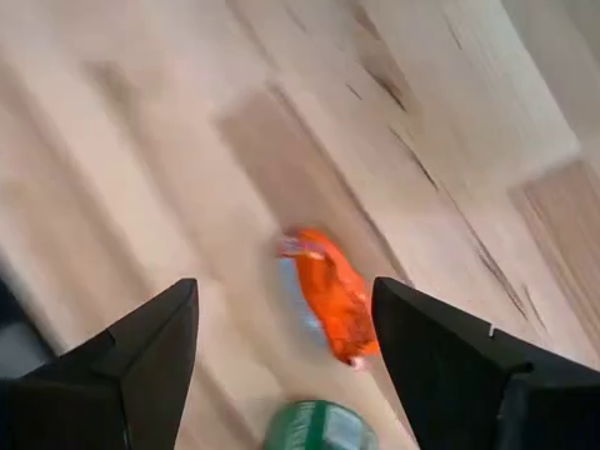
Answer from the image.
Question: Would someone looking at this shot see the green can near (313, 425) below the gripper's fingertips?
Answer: yes

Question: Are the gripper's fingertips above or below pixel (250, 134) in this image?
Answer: below

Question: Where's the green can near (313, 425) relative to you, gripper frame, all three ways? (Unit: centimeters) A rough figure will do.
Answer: 2 centimetres to the right, 12 centimetres down, 7 centimetres forward

